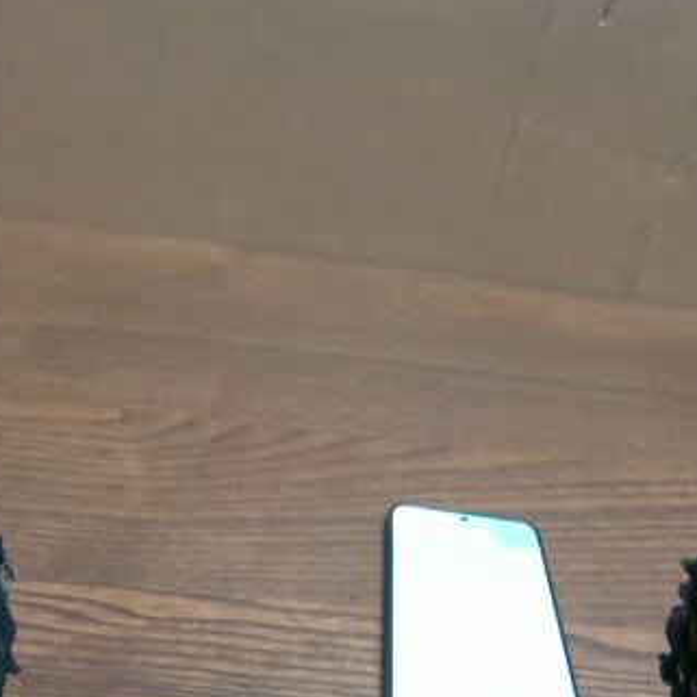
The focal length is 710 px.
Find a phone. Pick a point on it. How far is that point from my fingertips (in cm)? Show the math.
Where the fingertips would meet: pixel (345, 598), depth ≈ 9.5 cm
Phone: pixel (476, 676), depth ≈ 27.6 cm
Forward = object depth - fingertip depth = 27.6 - 9.5 = 18.1 cm
Right of the fingertips ≈ 5.0 cm
Down from the fingertips ≈ 9.5 cm
Straight-line distance = √(forward² + right² + down²) = √(18.1² + 5.0² + 9.5²) = 21.0 cm
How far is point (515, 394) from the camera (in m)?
0.473
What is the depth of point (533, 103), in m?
0.570
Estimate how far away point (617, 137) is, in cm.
58.6
